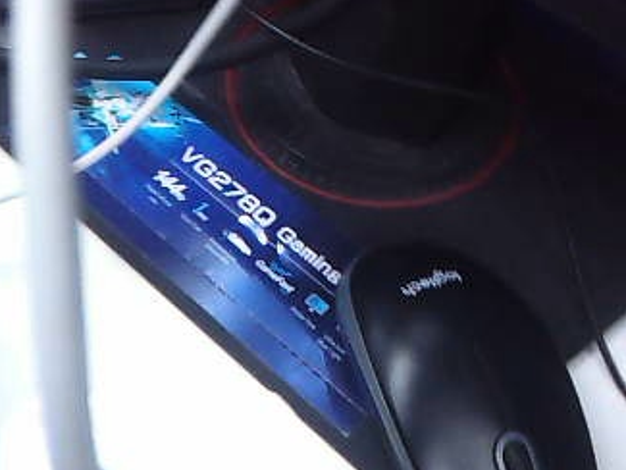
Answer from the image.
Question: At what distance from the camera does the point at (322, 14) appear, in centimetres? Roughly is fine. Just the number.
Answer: 34

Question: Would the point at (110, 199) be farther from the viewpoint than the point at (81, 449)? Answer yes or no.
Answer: yes

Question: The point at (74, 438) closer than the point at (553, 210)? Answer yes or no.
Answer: yes

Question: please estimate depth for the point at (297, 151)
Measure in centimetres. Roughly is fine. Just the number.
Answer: 36

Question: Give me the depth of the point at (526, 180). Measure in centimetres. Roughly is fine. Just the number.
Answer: 36

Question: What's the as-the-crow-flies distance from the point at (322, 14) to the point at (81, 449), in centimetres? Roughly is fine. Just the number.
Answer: 29

